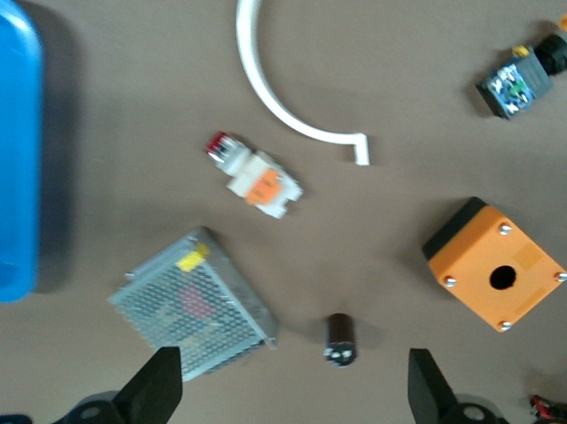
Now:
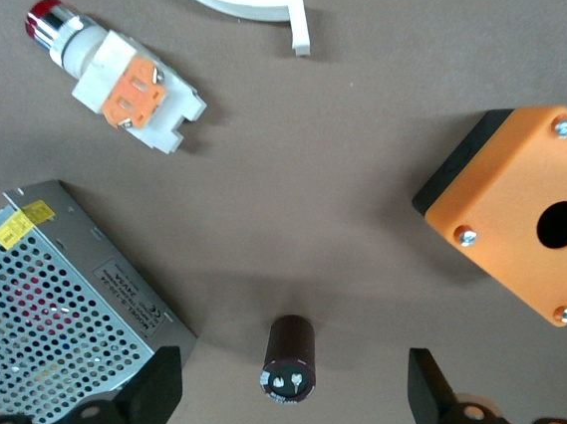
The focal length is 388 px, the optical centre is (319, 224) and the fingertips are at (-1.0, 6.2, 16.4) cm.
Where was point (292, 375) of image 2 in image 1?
[345, 351]
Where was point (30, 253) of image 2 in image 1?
[198, 274]
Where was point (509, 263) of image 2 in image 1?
[473, 296]
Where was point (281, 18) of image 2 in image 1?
[350, 144]
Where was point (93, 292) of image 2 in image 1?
[232, 297]
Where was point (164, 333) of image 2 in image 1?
[264, 322]
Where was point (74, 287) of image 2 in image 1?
[221, 294]
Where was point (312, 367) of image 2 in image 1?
[356, 346]
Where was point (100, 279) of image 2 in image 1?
[234, 289]
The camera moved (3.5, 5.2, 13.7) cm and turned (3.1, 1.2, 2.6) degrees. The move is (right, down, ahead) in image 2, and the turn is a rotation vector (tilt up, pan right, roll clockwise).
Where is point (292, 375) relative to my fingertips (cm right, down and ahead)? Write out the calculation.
In image 1: (345, 351)
Lens distortion: small
Without the rotation = (345, 351) rotated by (-3.1, -1.2, -2.6) degrees = (344, 373)
Shift in x = 344 − 292 = 52 px
Pixels from centre = 344 − 319 = 25 px
Depth = (focal length × move right − pixels from centre × move ahead) ÷ shift = (388 × 3.5 − 25 × 13.7) ÷ 52 = (1358 − 342.5) ÷ 52 = 1015.5 ÷ 52 = 19.5 cm
Right of the camera = (x − centre x) × depth ÷ focal length = (292 − 319) × 19.5 ÷ 388 = -1.4 cm
Down from the camera = (y − centre y) × depth ÷ focal length = (375 − 224) × 19.5 ÷ 388 = 7.6 cm
From the fingertips = (right, down, depth) − fingertips = (-1.4, 7.6, 19.5) − (-1.0, 6.2, 16.4) = (-0.4, 1.4, 3.1) cm
Between the fingers? no
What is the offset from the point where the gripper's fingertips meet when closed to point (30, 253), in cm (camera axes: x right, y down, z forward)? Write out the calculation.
In image 1: (198, 274)
Lens distortion: small
Without the rotation = (198, 274) rotated by (-3.1, -1.2, -2.6) degrees = (191, 302)
Shift in x = 191 − 30 = 161 px
Pixels from centre = 191 − 319 = -128 px
Depth = (focal length × move right − pixels from centre × move ahead) ÷ shift = (388 × 3.5 − (-128) × 13.7) ÷ 161 = (1358 − (-1753.6)) ÷ 161 = 3111.6 ÷ 161 = 19.3 cm
Right of the camera ≈ -14.6 cm
Down from the camera ≈ 1.5 cm
From the fingertips = (right, down, depth) − fingertips = (-14.6, 1.5, 19.3) − (-1.0, 6.2, 16.4) = (-13.6, -4.7, 2.9) cm
Between the fingers? no
